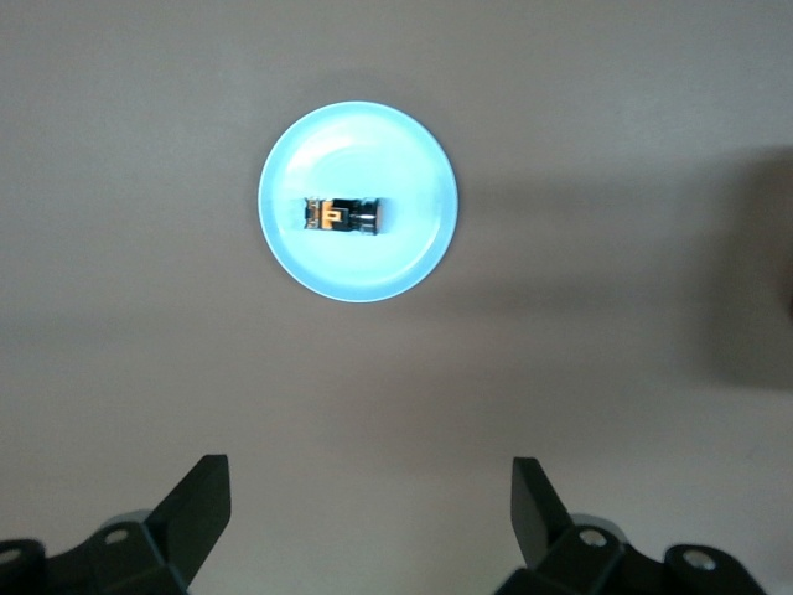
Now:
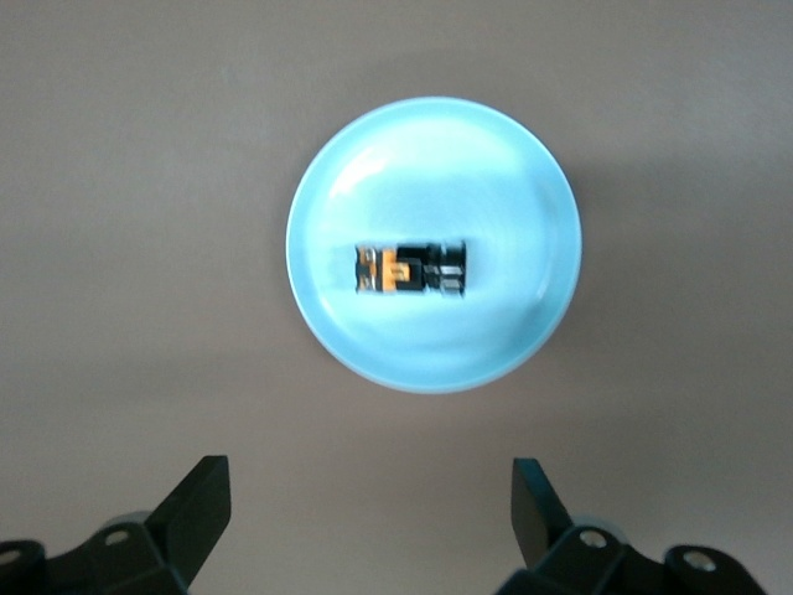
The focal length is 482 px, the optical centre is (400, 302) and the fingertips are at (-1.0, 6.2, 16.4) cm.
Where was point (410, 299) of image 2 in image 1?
[340, 235]
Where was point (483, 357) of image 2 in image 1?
[389, 278]
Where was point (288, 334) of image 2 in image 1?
[257, 259]
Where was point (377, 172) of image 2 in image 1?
[323, 149]
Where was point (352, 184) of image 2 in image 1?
[306, 156]
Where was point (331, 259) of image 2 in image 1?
[289, 208]
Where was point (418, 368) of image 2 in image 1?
[345, 284]
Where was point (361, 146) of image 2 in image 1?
[313, 130]
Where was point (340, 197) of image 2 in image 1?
[297, 164]
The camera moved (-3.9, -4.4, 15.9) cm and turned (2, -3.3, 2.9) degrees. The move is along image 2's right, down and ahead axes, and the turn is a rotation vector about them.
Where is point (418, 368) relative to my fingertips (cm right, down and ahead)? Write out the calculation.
In image 1: (345, 284)
Lens distortion: small
Corrected for the turn = (345, 284) rotated by (-2, 3.3, -2.9) degrees = (373, 303)
Disparity in y = 303 − 368 = -65 px
Pixels from centre = 303 − 302 = 1 px
Depth = (focal length × move down − pixels from centre × move ahead) / disparity = (482 × (-4.4) − 1 × 15.9) / (-65) = (-2120.8 − 15.9) / (-65) = -2136.7 / (-65) = 32.9 cm
Right of the camera = (x − centre x) × depth / focal length = (418 − 400) × 32.9 / 482 = 1.2 cm
Down from the camera = (y − centre y) × depth / focal length = (368 − 302) × 32.9 / 482 = 4.5 cm
Offset = (right, down, depth) − fingertips = (1.2, 4.5, 32.9) − (-1.0, 6.2, 16.4) = (2.2, -1.7, 16.5) cm
Would the fingertips close on that exact spot? no
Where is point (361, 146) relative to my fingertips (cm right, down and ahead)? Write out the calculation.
In image 1: (313, 130)
Lens distortion: small
Corrected for the turn = (313, 130) rotated by (-2, 3.3, -2.9) degrees = (334, 154)
Disparity in x = 334 − 361 = -27 px
Pixels from centre = 334 − 400 = -66 px
Depth = (focal length × move right − pixels from centre × move ahead) / disparity = (482 × (-3.9) − (-66) × 15.9) / (-27) = (-1879.8 − (-1049.4)) / (-27) = -830.4 / (-27) = 30.8 cm
Right of the camera = (x − centre x) × depth / focal length = (361 − 400) × 30.8 / 482 = -2.5 cm
Down from the camera = (y − centre y) × depth / focal length = (146 − 302) × 30.8 / 482 = -10.0 cm
Offset = (right, down, depth) − fingertips = (-2.5, -10.0, 30.8) − (-1.0, 6.2, 16.4) = (-1.5, -16.2, 14.4) cm
Would the fingertips close on that exact spot? no
